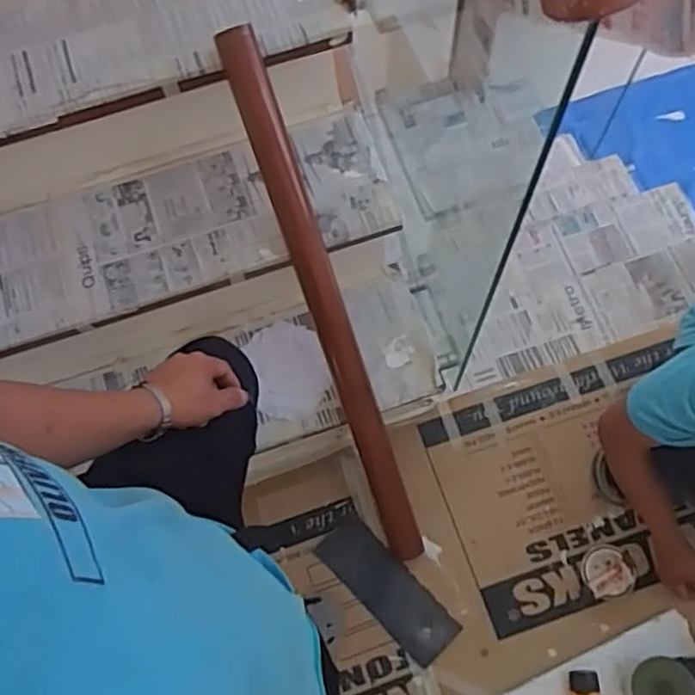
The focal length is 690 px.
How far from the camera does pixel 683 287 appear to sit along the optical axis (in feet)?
5.871

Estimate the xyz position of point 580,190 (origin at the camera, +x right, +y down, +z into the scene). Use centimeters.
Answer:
(80.9, -54.6, 239.3)

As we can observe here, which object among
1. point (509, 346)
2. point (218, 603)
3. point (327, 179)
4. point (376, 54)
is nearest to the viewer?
point (218, 603)

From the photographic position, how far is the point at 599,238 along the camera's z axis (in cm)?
210.3

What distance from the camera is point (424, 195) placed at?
8.251 feet

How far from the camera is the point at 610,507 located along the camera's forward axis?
1.394 metres

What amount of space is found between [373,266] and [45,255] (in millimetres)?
616

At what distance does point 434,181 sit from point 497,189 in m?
0.235

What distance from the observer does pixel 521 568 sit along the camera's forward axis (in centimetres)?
137.2

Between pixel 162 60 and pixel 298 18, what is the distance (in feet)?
0.762

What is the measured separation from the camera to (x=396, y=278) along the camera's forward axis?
1394 mm

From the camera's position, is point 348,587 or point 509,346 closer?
point 348,587

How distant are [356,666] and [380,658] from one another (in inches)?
1.92

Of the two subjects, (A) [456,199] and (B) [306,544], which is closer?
(B) [306,544]

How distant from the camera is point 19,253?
122.8 cm

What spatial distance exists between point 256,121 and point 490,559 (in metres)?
0.945

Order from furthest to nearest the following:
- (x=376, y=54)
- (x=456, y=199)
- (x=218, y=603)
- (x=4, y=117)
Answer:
1. (x=456, y=199)
2. (x=376, y=54)
3. (x=4, y=117)
4. (x=218, y=603)

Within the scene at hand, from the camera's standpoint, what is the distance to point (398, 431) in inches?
58.63

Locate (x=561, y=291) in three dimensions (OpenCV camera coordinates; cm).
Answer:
(56.3, -14.8, 181.0)

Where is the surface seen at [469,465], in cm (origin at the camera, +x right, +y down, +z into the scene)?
(25.8, 25.1, 146.1)

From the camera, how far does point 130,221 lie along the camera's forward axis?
1.230m

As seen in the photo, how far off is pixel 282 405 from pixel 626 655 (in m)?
0.782

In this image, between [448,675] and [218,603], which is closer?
[218,603]
